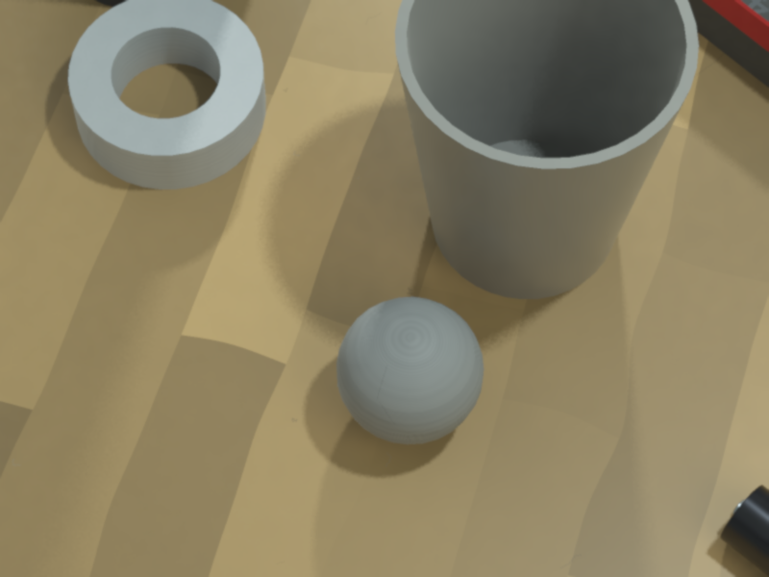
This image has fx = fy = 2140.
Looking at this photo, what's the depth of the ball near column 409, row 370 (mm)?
about 559 mm

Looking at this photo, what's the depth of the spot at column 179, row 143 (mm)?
about 613 mm

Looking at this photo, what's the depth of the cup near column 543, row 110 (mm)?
about 620 mm

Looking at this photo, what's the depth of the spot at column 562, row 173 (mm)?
about 529 mm

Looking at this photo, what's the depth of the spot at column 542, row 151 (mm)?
about 630 mm

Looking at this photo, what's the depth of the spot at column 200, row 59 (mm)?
about 642 mm

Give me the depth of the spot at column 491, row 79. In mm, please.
about 607 mm

